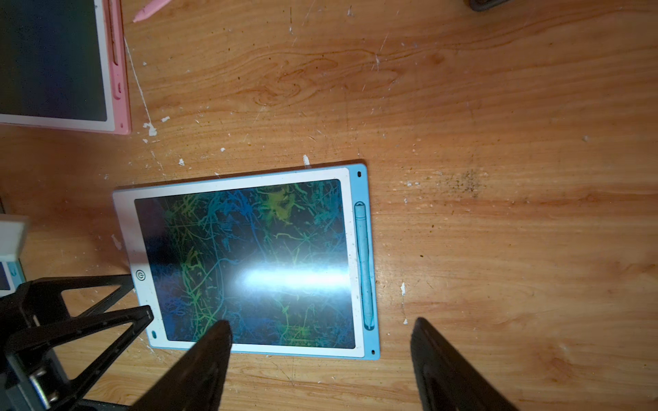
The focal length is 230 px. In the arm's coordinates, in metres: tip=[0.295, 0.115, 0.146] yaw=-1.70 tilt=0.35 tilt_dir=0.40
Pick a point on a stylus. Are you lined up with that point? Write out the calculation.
Stylus: at (360, 207)
Spot straight below the gripper: (349, 236)
Error right in the image: about 0.010 m
Error up in the image: about 0.026 m
Image right, in the arm's axes = (cos(yaw), sin(yaw)) = (cos(-1.70), sin(-1.70)) = (-0.129, -0.992)
Image up, in the arm's axes = (-sin(yaw), cos(yaw)) = (0.992, -0.129)
Move = error right * image right + error up * image up = 0.010 * (-0.129, -0.992) + 0.026 * (0.992, -0.129) = (0.025, -0.013) m
Target = tip + move = (0.295, 0.115) + (0.025, -0.013) = (0.320, 0.102) m
Length of the move = sqrt(0.025^2 + (-0.013)^2) = 0.028 m
Lined up (within 0.02 m)? 0.028 >= 0.02, so no
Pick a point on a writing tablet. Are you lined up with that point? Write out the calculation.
Writing tablet: at (252, 250)
Spot straight below the gripper: (349, 236)
Error right in the image: about -0.101 m
Error up in the image: about -0.022 m
Image right, in the arm's axes = (cos(yaw), sin(yaw)) = (cos(-1.70), sin(-1.70)) = (-0.129, -0.992)
Image up, in the arm's axes = (-sin(yaw), cos(yaw)) = (0.992, -0.129)
Move = error right * image right + error up * image up = -0.101 * (-0.129, -0.992) + (-0.022) * (0.992, -0.129) = (-0.009, 0.103) m
Target = tip + move = (0.295, 0.115) + (-0.009, 0.103) = (0.286, 0.218) m
Length of the move = sqrt((-0.009)^2 + 0.103^2) = 0.103 m
Lined up (within 0.02 m)? 0.103 >= 0.02, so no
